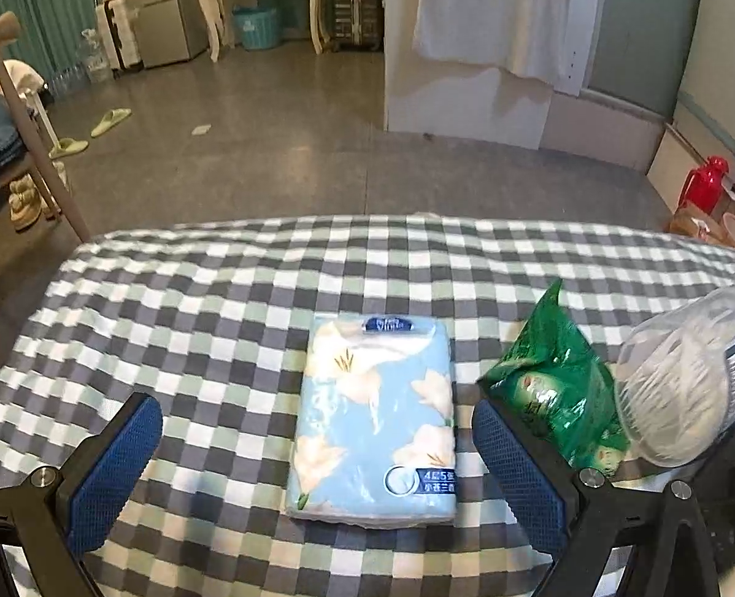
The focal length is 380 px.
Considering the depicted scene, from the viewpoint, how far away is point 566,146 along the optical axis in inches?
50.53

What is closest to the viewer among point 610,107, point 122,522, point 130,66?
point 122,522

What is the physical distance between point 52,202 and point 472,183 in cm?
144.3

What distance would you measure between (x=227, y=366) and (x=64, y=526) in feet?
0.33

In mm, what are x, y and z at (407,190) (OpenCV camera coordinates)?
(121, -311, 1065)

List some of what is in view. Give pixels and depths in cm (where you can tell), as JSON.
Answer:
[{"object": "clear plastic jar", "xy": [693, 373]}, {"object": "light blue tissue pack", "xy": [377, 422], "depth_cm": 11.4}, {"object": "red thermos", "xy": [702, 186]}, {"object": "green snack bag", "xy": [555, 391], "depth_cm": 11.3}]

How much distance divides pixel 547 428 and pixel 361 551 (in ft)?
0.24

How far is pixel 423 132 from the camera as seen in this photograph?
4.184ft

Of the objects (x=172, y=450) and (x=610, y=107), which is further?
(x=610, y=107)

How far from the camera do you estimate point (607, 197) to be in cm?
113.9

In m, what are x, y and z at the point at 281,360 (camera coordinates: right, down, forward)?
(-0.034, 0.025, 0.148)

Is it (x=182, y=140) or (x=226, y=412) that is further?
(x=182, y=140)

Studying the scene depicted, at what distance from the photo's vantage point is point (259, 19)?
6.400ft

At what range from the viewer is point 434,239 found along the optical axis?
19.2 centimetres

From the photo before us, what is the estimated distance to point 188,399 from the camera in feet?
0.44

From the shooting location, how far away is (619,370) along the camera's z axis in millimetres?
141

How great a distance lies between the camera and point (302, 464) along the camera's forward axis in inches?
4.18

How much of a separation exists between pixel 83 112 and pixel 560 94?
254.1cm
